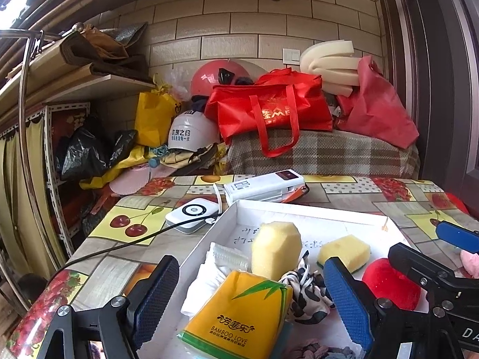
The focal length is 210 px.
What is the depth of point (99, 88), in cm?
53.9
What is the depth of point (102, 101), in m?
0.784
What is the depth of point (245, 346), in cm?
9.7
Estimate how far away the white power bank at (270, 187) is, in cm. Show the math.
Real size ~ 14.8 cm
Edge pixels: (226, 197), (304, 180)
Apparent size = sqrt((304 - 226)**2 + (197 - 180)**2) = 80 px
Depth = focal length * real size / apparent size = 210 * 14.8 / 80 = 38.9 cm
